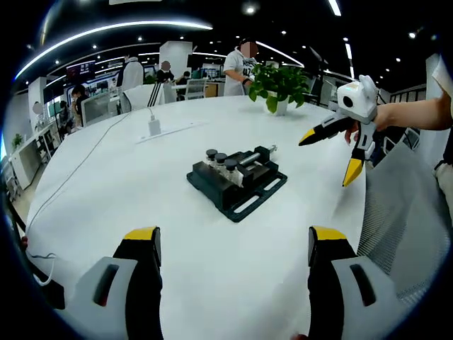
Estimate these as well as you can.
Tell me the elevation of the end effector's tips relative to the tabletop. Roughly 2.6 inches
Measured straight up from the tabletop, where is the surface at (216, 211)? Roughly 0.0 inches
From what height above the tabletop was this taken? Roughly 7.0 inches
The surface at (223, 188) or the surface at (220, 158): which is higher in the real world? The surface at (220, 158)
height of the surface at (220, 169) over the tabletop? Roughly 1.9 inches
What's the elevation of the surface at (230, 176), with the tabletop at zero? Roughly 1.8 inches
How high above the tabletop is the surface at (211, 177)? Roughly 1.7 inches
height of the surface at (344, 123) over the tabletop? Roughly 5.3 inches
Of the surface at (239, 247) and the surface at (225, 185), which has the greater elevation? The surface at (225, 185)
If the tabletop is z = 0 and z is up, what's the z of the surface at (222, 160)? Roughly 2.4 inches
